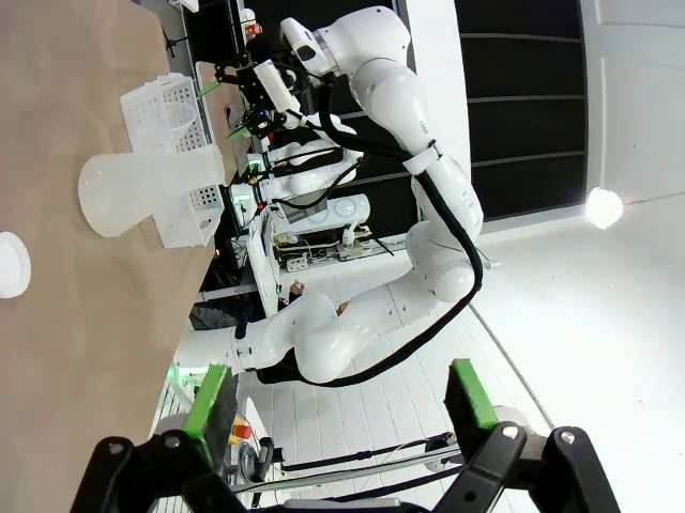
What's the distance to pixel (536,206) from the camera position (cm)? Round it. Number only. 525
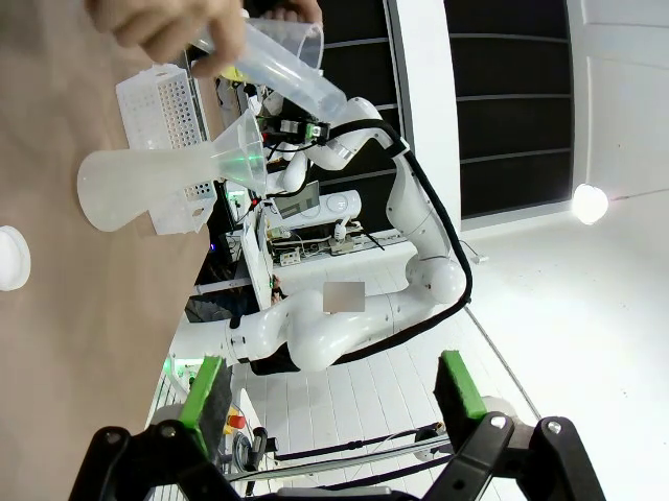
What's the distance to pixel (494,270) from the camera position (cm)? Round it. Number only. 427
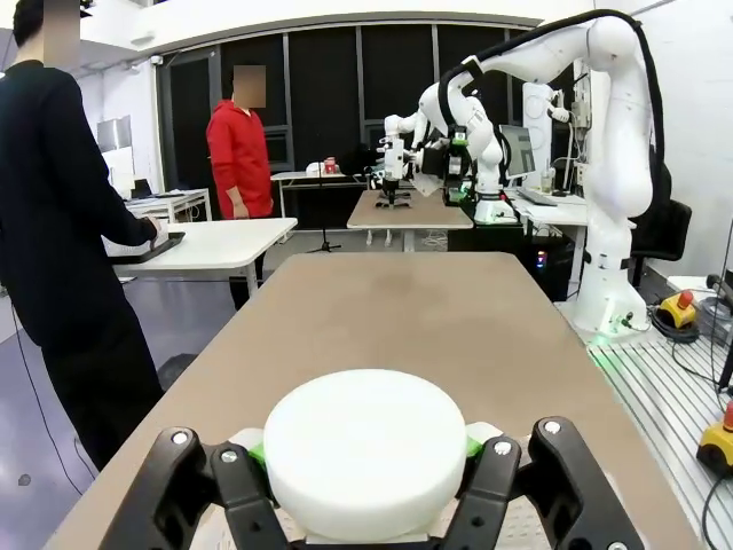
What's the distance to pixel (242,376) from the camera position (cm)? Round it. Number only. 54
